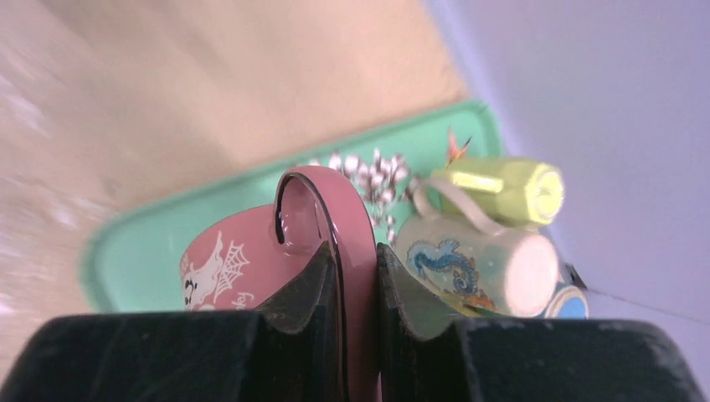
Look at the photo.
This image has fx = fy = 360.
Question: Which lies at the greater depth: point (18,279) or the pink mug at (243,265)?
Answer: point (18,279)

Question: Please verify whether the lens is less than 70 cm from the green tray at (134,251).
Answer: yes

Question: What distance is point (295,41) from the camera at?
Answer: 33.2 cm

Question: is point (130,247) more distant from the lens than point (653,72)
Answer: no

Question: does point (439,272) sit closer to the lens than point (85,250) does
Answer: no

